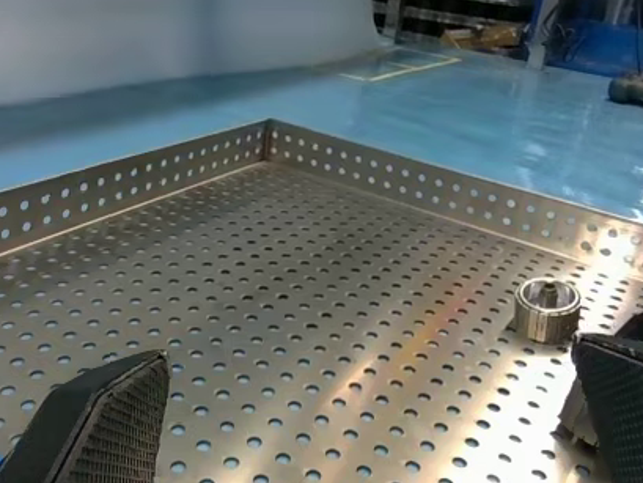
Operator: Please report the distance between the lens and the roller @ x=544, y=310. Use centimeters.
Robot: approx. 33.2 cm
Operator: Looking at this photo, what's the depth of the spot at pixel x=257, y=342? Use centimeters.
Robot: approx. 31.7 cm
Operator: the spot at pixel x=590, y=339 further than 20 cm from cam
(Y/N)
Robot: N
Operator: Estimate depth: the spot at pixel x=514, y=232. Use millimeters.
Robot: approx. 468 mm
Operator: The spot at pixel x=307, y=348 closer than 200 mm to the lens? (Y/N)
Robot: N
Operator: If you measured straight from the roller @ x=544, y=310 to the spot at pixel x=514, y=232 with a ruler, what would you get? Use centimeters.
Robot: approx. 14.4 cm
